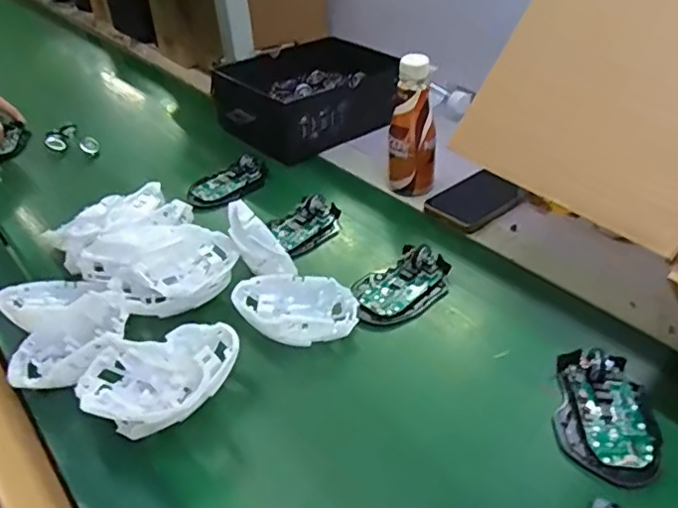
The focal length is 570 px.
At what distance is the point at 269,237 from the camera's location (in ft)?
1.835

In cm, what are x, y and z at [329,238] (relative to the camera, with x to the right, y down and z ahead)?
(-1.1, -1.7, 64.6)

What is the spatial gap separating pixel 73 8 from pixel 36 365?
1.216 metres

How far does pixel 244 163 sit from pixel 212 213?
98mm

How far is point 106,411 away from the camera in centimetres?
43.8

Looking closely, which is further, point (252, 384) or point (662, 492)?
point (252, 384)

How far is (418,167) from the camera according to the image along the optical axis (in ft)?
2.212

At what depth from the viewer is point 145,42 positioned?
1178mm

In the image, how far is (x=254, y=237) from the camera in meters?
0.563

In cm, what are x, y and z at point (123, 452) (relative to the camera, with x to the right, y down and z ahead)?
(-16.4, 15.1, 43.4)

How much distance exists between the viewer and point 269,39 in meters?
0.964

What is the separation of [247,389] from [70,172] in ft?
1.862

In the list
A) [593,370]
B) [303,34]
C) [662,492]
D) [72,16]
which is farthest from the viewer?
[72,16]

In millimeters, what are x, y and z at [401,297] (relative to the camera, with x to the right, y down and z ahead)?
(61, 42, 553)

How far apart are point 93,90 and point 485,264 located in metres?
2.118

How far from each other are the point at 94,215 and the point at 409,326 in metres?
0.340

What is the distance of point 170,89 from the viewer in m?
1.236

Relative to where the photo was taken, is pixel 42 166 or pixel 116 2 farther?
pixel 116 2

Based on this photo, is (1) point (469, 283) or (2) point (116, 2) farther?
(2) point (116, 2)

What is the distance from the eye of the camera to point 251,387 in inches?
19.33

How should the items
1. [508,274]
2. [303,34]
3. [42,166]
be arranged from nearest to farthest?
[508,274] < [42,166] < [303,34]

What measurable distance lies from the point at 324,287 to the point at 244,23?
0.515 metres

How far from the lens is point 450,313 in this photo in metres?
0.542
